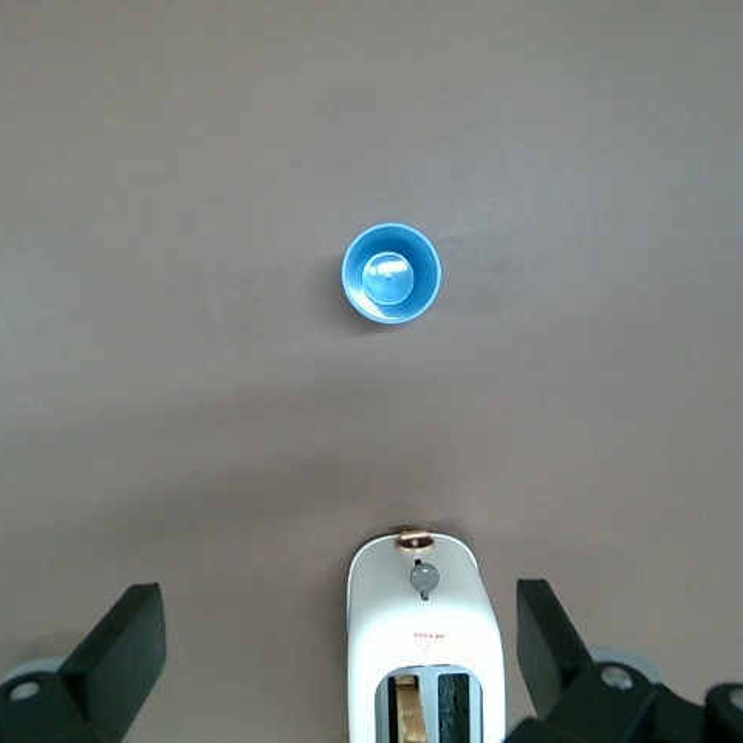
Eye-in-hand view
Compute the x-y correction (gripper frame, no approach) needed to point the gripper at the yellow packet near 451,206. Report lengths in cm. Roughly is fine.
can't see any yellow packet
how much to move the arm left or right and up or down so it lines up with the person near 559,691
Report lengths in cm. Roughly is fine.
no person visible
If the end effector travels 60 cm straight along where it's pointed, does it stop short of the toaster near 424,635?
no
